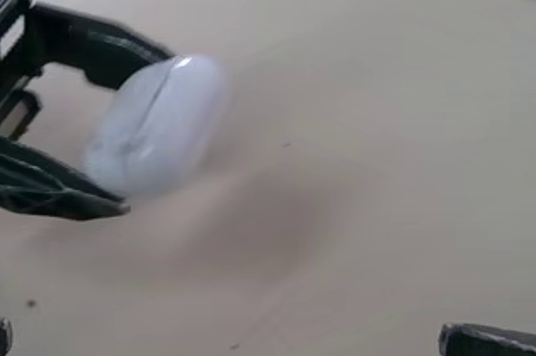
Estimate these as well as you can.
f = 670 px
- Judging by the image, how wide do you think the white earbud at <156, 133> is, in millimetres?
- approx. 35 mm
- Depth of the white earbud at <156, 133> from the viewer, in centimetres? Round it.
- approx. 21 cm
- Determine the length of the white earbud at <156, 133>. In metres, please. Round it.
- approx. 0.05 m
